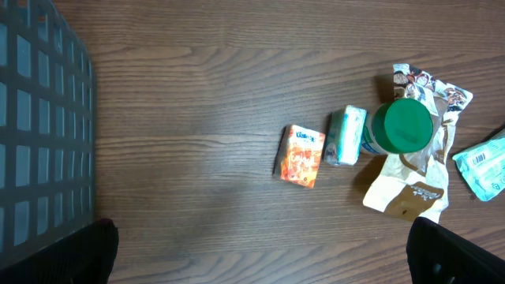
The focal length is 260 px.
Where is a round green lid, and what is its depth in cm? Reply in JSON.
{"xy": [402, 122], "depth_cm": 29.9}
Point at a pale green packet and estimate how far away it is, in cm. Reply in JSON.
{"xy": [481, 160], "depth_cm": 38.2}
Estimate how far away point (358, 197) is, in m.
0.37
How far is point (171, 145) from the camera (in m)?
0.34
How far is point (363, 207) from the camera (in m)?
0.37
